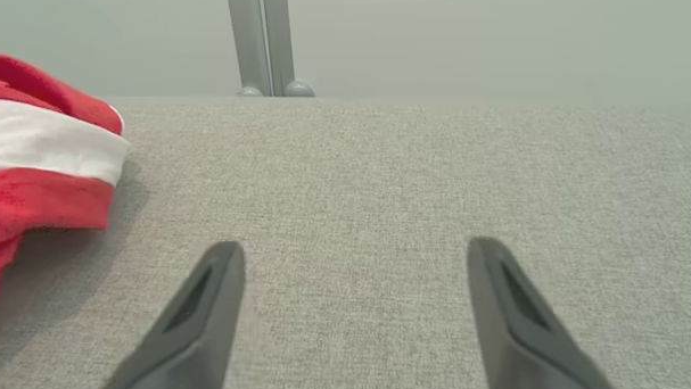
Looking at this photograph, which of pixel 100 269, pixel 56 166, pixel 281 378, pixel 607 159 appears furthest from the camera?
pixel 607 159

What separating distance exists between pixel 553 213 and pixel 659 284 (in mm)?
60

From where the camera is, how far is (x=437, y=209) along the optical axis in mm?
286

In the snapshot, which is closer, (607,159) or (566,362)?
(566,362)

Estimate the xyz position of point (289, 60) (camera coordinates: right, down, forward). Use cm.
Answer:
(-7.3, -17.5, 74.4)

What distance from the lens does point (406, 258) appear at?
0.256 metres

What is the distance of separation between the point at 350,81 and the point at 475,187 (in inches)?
18.61

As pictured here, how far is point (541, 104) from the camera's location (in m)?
0.415

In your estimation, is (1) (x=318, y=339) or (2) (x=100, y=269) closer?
(1) (x=318, y=339)

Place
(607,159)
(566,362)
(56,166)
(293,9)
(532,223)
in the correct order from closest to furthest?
(566,362)
(56,166)
(532,223)
(607,159)
(293,9)

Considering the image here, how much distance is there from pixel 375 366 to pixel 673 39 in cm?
65.4

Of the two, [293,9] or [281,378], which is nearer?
[281,378]

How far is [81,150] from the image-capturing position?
240 millimetres

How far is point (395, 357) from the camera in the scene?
21.0 centimetres

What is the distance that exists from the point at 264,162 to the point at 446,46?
0.448 metres

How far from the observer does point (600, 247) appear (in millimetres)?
261

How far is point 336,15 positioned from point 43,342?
57.1 cm

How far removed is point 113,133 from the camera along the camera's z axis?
10.49 inches

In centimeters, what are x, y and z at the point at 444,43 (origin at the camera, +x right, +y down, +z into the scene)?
(12.4, -18.7, 70.7)

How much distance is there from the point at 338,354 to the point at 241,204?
0.109 metres

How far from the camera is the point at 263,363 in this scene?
208mm

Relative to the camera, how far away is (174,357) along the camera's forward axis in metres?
0.079

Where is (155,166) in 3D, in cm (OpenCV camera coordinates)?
(-11.1, -1.6, 32.7)
